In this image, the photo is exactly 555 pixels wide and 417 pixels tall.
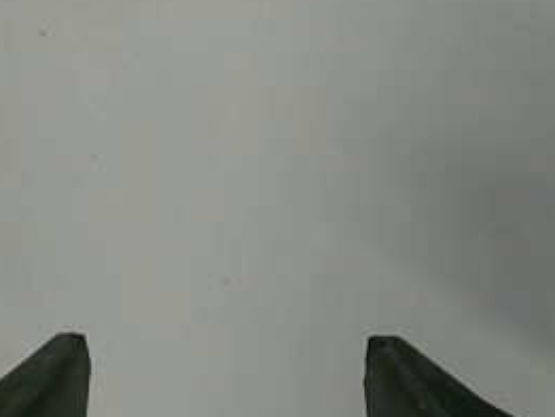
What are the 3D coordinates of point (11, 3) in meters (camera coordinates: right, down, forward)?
(-0.141, -0.109, 0.437)

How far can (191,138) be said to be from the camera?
0.377 metres

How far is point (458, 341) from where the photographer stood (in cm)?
31.4

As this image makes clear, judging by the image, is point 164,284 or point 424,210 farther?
point 164,284

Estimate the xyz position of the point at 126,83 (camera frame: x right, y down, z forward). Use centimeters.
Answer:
(-7.2, -5.9, 39.6)

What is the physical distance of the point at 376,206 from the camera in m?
0.326

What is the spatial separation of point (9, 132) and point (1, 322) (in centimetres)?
11.8

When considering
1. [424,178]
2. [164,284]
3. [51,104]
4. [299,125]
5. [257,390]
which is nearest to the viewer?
[424,178]

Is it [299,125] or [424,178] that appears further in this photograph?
[299,125]

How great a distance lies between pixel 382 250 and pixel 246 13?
0.370ft

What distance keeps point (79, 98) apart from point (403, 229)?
0.187 meters

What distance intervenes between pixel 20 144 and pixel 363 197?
216 mm

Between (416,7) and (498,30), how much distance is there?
32mm

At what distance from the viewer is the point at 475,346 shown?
1.017 feet

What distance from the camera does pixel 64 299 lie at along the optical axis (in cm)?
45.1

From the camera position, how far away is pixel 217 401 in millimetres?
395

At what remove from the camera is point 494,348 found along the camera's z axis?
0.306 meters

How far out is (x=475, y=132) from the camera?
0.297 meters

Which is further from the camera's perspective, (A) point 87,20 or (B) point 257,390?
(A) point 87,20

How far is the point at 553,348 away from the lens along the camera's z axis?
0.960 ft

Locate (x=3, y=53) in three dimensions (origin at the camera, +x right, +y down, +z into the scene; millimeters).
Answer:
(-149, -84, 448)

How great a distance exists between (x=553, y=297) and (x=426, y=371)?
7.16 inches

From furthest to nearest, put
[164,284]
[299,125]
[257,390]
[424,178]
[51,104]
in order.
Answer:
[51,104], [164,284], [257,390], [299,125], [424,178]
